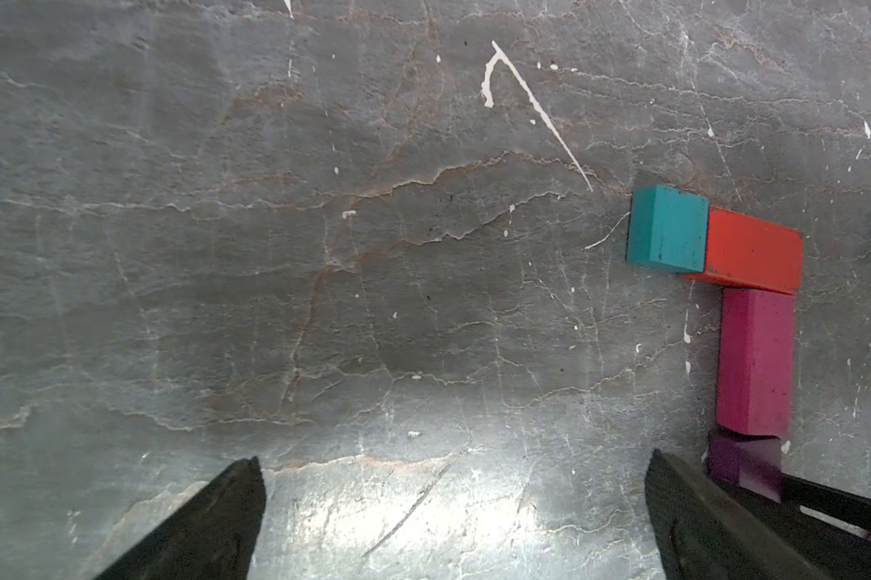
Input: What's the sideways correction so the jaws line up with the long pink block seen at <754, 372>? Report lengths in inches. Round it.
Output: 5 inches to the right to line up with the long pink block seen at <754, 372>.
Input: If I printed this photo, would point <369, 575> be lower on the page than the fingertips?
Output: Yes.
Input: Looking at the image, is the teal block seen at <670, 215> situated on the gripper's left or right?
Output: I'm going with right.
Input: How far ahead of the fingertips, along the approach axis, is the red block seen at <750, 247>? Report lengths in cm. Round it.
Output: 10 centimeters from the fingertips.
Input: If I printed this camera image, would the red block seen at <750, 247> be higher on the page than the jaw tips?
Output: Yes.
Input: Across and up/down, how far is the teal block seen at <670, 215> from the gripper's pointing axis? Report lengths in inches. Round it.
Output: The in-plane displacement from the gripper axis to the teal block seen at <670, 215> amounts to 4 inches to the right and 1 inch up.
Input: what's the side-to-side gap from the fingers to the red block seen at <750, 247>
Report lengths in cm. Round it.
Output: My estimate is 13 centimeters to the right.
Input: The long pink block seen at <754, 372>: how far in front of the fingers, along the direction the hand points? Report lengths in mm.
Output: About 76 millimeters along the axis.
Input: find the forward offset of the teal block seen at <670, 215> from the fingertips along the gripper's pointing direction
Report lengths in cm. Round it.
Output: Still 9 centimeters.
